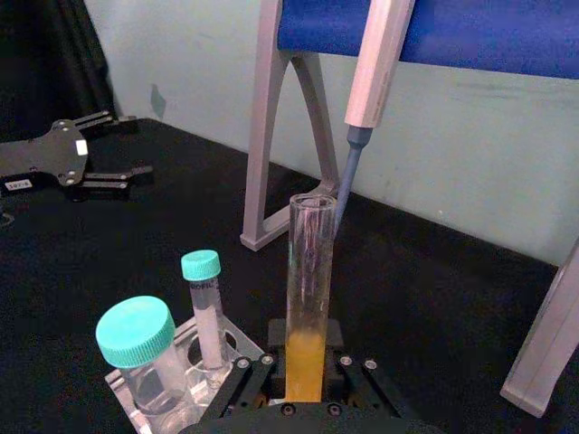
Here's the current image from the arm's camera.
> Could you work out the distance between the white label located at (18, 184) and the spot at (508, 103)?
440 mm
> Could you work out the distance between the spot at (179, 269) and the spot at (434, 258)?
269 mm
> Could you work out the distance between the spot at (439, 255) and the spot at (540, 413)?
168 mm
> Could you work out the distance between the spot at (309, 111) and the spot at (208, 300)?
268 mm
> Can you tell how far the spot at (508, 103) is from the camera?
321 mm
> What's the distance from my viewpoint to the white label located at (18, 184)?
303 mm
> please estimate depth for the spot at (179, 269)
379 mm
